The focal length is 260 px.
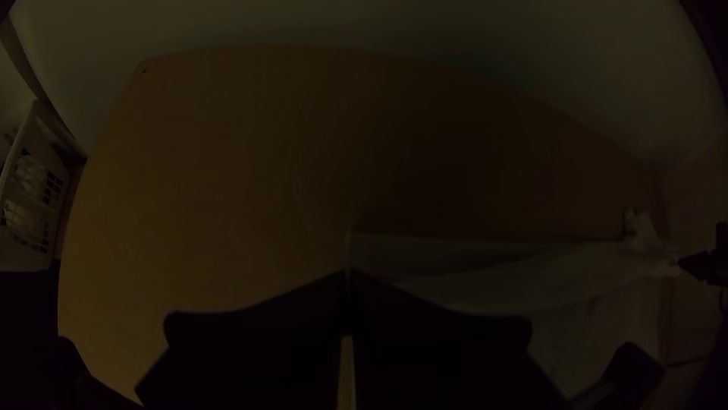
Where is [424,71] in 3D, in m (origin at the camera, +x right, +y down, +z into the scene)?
(0.085, -0.152, 0.255)

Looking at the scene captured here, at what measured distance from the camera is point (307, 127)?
206 mm

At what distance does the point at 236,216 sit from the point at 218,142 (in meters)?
0.069

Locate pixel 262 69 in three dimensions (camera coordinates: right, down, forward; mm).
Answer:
(-86, -139, 227)

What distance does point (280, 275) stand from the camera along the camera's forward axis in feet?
0.532

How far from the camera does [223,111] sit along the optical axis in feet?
0.668

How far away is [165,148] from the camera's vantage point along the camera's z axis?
18.4 cm

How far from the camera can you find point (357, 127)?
0.212 meters

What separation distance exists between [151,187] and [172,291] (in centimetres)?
8.7

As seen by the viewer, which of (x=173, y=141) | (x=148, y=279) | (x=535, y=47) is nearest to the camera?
(x=148, y=279)

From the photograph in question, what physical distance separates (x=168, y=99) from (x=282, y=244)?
19.5cm

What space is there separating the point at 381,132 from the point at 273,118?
0.300ft

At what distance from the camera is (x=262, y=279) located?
6.28 inches

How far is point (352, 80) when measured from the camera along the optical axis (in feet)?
0.766

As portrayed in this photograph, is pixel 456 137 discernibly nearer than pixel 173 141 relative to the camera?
No

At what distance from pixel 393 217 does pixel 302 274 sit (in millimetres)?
74

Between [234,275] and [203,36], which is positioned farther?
[203,36]

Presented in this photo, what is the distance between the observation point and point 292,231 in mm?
174

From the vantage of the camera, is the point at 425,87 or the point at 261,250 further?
the point at 425,87

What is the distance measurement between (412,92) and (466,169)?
0.311ft

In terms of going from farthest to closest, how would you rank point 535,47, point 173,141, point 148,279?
point 535,47, point 173,141, point 148,279

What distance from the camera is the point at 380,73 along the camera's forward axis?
0.797 ft

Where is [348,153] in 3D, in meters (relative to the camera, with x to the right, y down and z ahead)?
(0.001, -0.042, 0.201)
